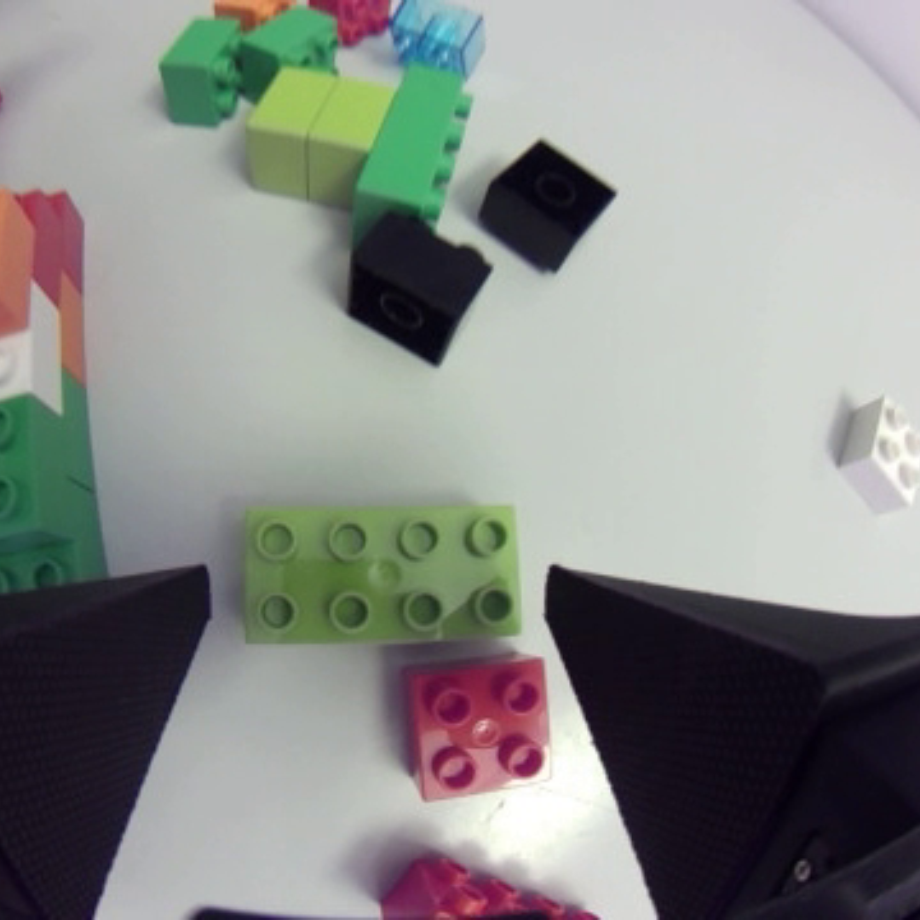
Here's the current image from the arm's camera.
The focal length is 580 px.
When adding a border on one side to centre the small white brick near (888, 453), which side gets the border, right or left? Return JSON.

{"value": "right"}

The small white brick near (888, 453) would fall on which page of a book spread, left or right, if the image is printed as-is? Return JSON.

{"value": "right"}

